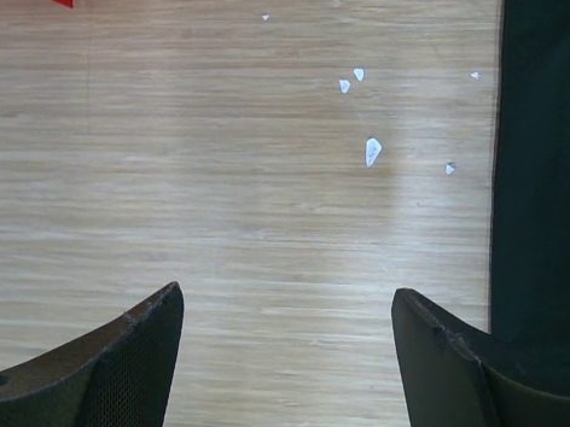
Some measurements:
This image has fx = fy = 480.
Of the two, the point at x=180, y=244 and the point at x=401, y=346, which is closest to the camera?
Answer:
the point at x=401, y=346
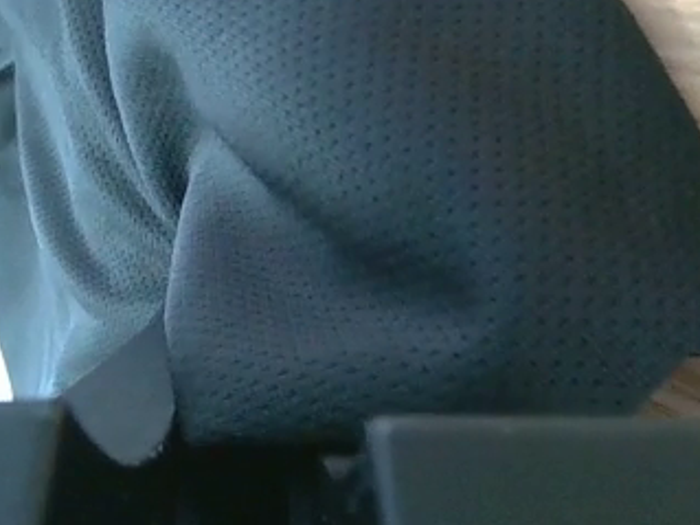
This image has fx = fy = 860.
Of the two, the point at x=115, y=190 and the point at x=490, y=389, which is closest to the camera?
Answer:
the point at x=490, y=389
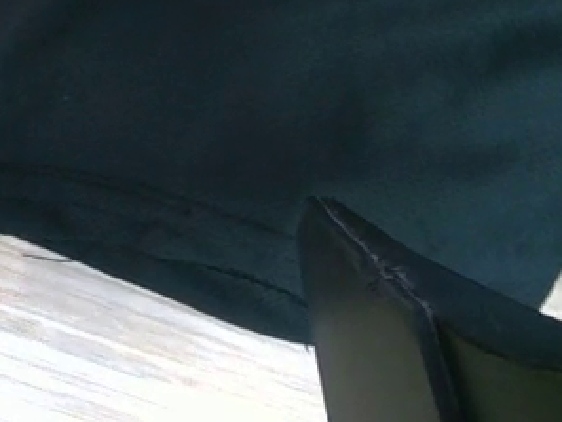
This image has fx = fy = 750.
Of the two, the point at x=29, y=139 and the point at x=449, y=242, which is closest to the camera?
Answer:
the point at x=29, y=139
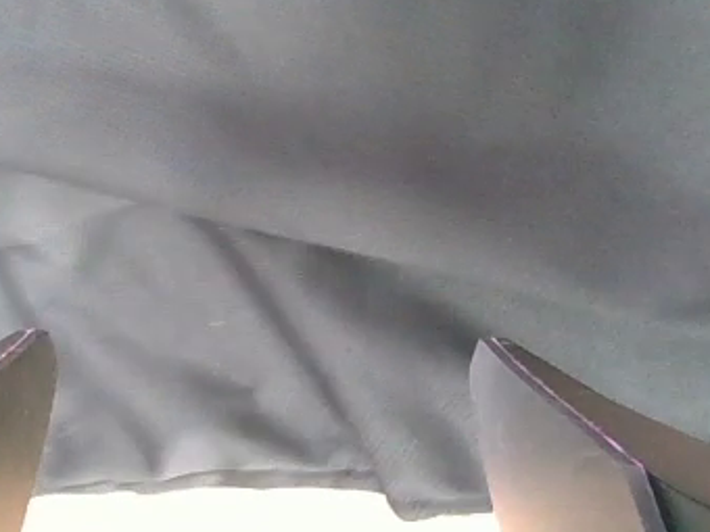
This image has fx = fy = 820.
Of the two, the point at x=3, y=445 and the point at x=602, y=295, which is closest to the camera?
Answer:
the point at x=3, y=445
